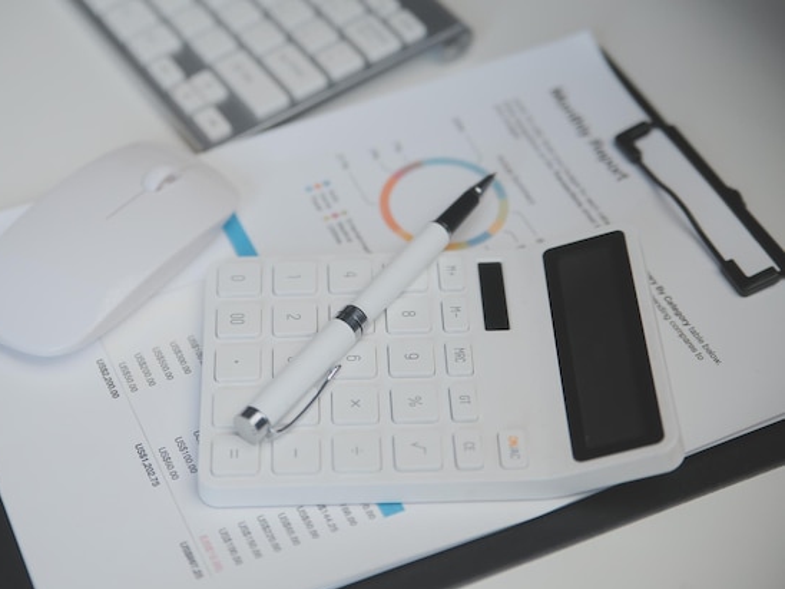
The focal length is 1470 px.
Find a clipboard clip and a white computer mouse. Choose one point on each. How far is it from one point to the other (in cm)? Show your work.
Clipboard clip: pixel (725, 195), depth ≈ 56.5 cm
White computer mouse: pixel (98, 247), depth ≈ 52.3 cm
Offset in the image plane ≈ 23.6 cm
Depth offset = 56.5 - 52.3 = 4.2 cm
Straight-line distance = √(offset in the image plane² + depth offset²) = √(23.6² + 4.2²) = 24.0 cm
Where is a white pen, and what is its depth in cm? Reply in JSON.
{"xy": [348, 327], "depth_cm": 50.3}
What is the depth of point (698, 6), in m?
0.643
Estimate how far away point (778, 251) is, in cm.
54.6
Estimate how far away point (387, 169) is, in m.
0.579
